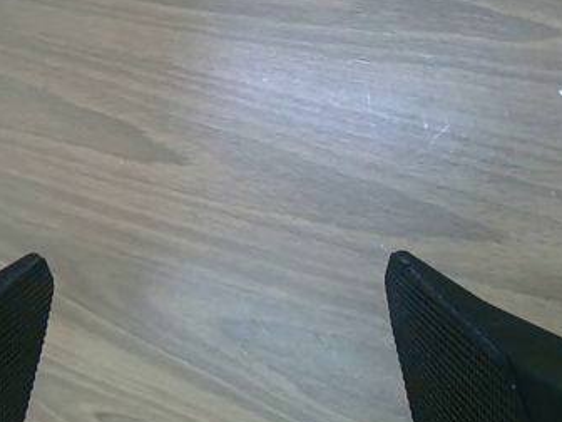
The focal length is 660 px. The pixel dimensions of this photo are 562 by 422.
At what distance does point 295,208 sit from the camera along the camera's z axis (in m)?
0.27

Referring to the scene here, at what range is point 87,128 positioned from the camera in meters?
0.31

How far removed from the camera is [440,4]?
242 millimetres

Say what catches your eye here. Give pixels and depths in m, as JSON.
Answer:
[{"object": "bare table", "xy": [219, 278], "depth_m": 0.284}]

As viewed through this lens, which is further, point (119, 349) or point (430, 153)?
point (119, 349)

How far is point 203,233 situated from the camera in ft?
0.94

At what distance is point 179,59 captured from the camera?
290 millimetres

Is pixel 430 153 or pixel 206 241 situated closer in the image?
pixel 430 153

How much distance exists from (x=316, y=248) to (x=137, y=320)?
0.10m

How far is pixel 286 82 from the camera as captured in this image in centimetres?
26.9

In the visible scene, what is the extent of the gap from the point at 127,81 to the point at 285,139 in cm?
8.6

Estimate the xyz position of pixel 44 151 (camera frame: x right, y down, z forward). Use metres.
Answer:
(-0.120, -0.030, 0.324)

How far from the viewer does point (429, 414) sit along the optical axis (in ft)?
0.40

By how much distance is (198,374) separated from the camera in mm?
289

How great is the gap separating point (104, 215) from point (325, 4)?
0.462 ft

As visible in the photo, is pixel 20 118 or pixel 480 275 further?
pixel 20 118

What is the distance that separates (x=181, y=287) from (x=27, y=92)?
133 mm

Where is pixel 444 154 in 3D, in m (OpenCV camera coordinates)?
(0.059, -0.021, 0.244)
